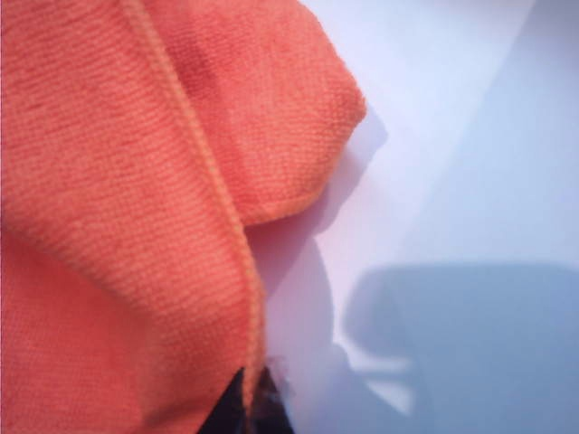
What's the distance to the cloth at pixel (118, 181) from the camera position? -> 0.105m
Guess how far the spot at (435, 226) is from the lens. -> 0.137m
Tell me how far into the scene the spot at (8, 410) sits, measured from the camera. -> 0.128m
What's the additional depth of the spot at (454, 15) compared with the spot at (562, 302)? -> 0.029m
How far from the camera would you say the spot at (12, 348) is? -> 0.131m
